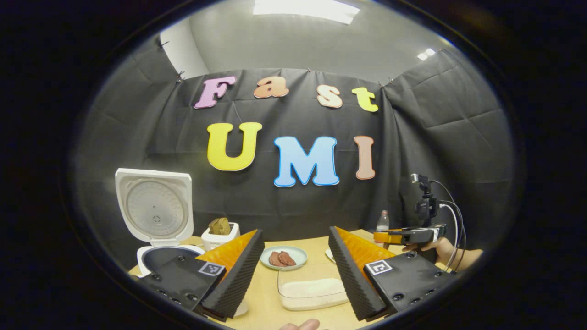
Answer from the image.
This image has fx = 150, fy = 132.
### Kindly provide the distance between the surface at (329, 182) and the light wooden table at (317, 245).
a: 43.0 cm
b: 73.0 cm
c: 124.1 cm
a

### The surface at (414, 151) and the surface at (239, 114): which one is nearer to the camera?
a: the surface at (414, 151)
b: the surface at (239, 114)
a

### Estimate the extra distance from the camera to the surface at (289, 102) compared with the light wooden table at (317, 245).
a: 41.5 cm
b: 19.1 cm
b

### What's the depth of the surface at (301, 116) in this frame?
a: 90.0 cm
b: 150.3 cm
a

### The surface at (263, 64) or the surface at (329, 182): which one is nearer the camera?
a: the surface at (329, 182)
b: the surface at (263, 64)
a

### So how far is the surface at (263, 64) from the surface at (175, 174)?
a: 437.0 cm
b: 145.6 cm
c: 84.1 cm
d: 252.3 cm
d

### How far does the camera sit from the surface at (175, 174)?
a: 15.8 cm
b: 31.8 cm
b

